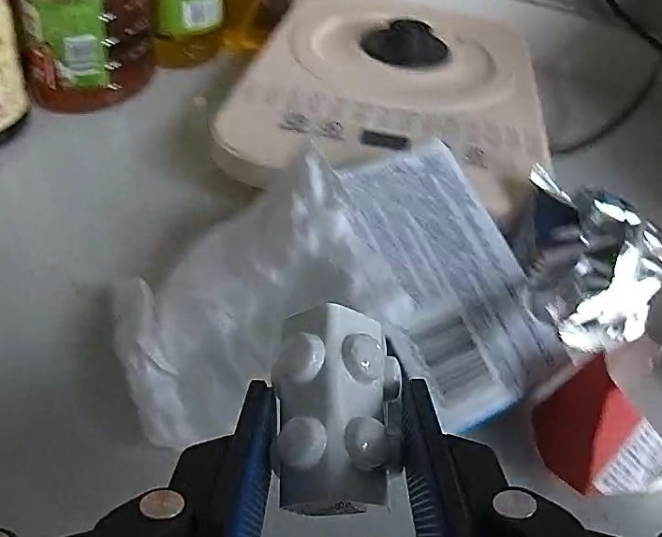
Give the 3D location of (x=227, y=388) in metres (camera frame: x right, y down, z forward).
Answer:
(-0.036, 0.041, 0.192)

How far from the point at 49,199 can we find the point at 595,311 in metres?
0.261

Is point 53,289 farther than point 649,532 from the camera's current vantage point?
Yes

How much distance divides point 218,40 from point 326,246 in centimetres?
24.0

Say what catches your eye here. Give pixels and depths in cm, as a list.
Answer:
- grey tabletop (53, 234): 25.2 cm
- white bubbled blister pack (332, 401): 10.7 cm

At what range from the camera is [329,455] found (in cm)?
10.2

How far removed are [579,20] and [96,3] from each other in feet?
1.117

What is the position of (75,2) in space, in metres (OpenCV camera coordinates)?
(-0.141, -0.145, 0.269)

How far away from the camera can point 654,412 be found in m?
0.211

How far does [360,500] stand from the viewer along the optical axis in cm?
10.1

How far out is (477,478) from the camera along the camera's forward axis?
88 millimetres

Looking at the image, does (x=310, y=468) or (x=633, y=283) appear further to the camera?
(x=633, y=283)

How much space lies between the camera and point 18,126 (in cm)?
29.8

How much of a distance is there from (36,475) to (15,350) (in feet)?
0.187

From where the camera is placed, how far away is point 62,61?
29.2 centimetres

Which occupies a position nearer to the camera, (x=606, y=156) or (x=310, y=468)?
(x=310, y=468)

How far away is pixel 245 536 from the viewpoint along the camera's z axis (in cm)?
8.0

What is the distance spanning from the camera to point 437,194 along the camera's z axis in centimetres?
21.9
